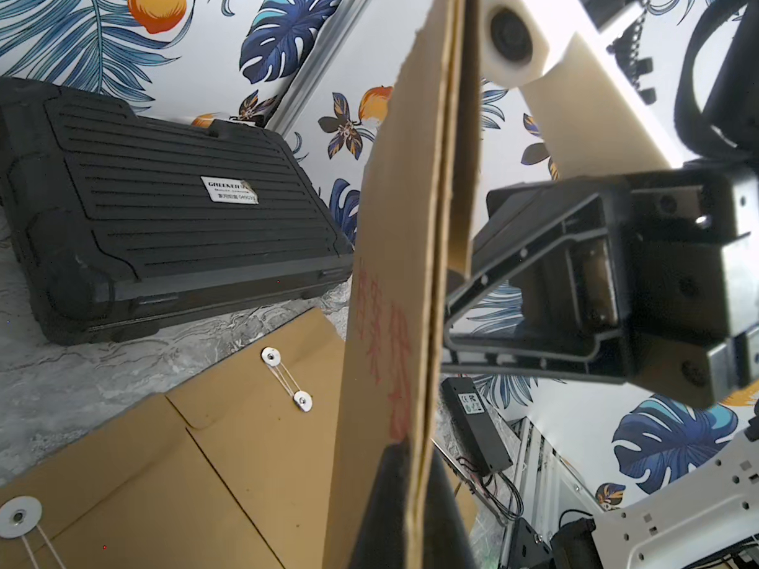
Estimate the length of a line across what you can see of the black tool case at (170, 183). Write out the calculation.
Real size ≈ 36.3 cm
Opposite edges: (9, 221), (292, 156)
Size in the image = √((292 - 9)² + (221 - 156)²) = 290 px
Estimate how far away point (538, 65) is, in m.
0.123
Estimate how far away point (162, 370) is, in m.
0.413
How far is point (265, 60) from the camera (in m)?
0.741
